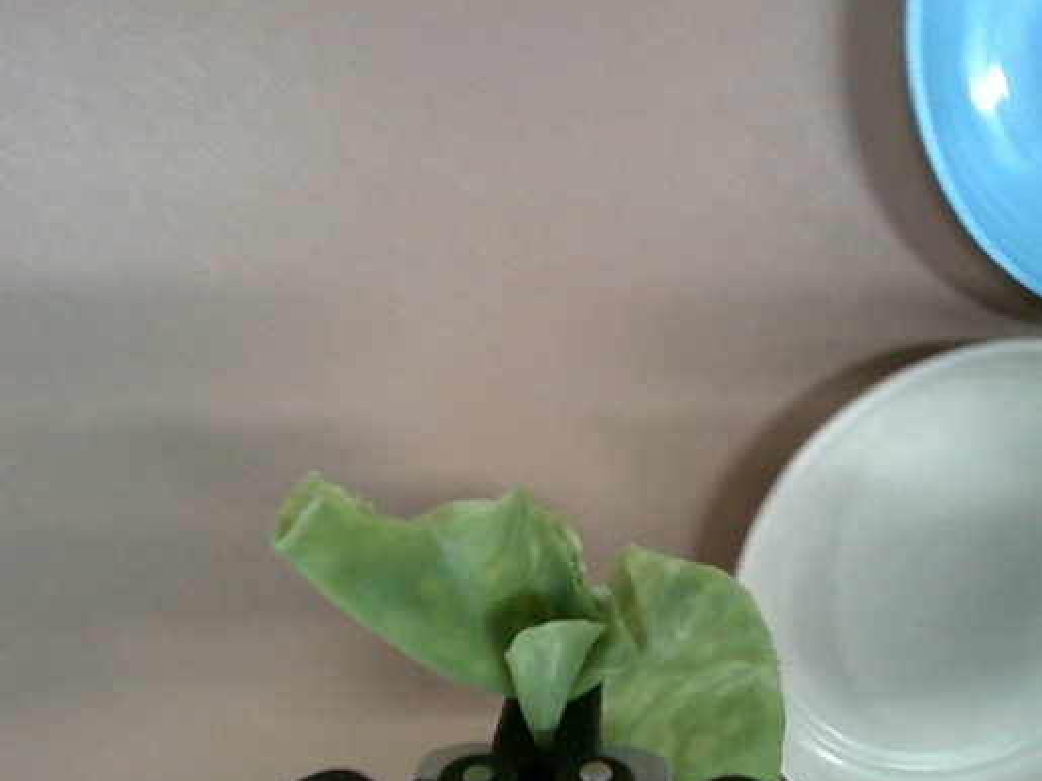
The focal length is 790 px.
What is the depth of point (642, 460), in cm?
28.0
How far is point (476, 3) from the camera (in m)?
0.24
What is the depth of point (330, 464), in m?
0.27
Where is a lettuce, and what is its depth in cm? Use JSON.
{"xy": [539, 636], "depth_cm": 13.3}
